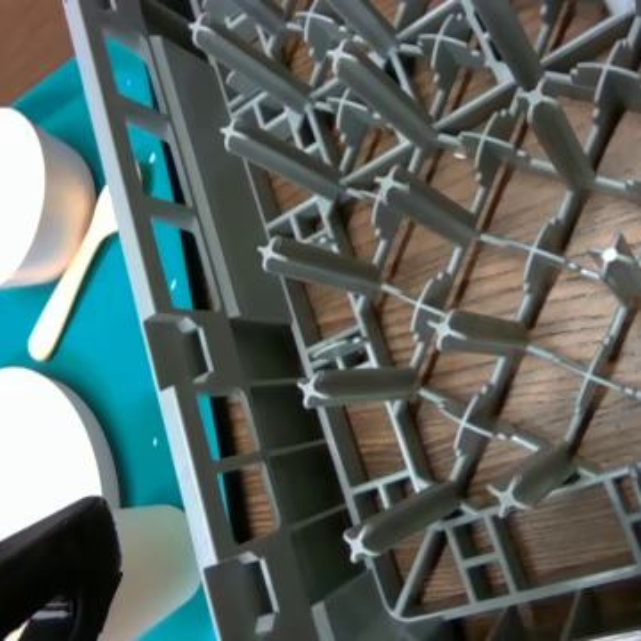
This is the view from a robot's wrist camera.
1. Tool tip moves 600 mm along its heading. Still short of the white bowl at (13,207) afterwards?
No
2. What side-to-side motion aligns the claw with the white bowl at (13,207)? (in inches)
Left 9.4 in
